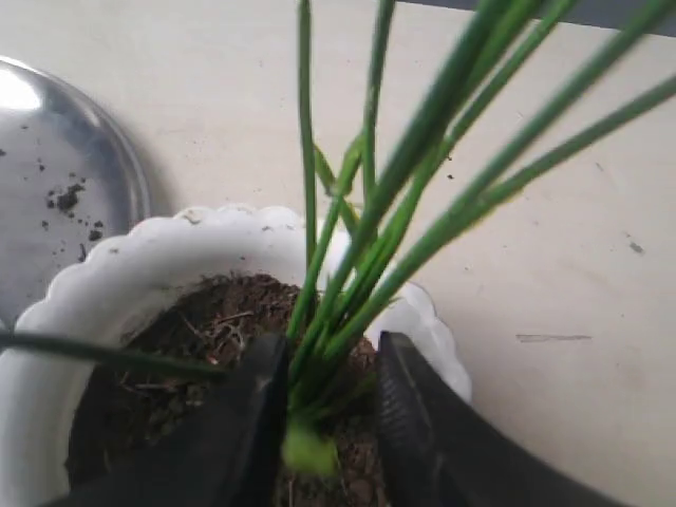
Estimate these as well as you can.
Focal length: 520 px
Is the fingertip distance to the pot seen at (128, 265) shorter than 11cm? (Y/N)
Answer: Y.
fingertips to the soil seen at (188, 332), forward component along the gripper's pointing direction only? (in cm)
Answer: About 4.3cm.
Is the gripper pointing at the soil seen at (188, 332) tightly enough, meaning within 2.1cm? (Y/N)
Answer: N.
